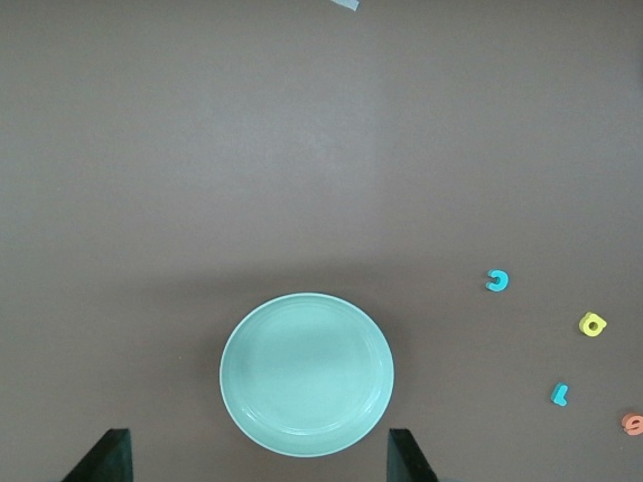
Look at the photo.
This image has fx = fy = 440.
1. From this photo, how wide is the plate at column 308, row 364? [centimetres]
That'd be about 19.5 cm.
